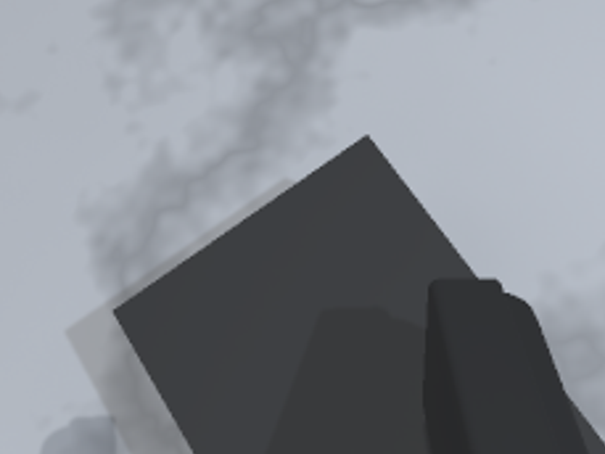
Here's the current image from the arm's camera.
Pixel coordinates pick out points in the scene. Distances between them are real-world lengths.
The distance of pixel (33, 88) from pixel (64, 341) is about 5.6 cm.
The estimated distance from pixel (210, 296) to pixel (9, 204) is 7.3 cm.
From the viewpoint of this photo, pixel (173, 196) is 22.7 cm away.
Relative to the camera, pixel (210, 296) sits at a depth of 18.0 cm.
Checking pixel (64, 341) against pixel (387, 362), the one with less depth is pixel (387, 362).
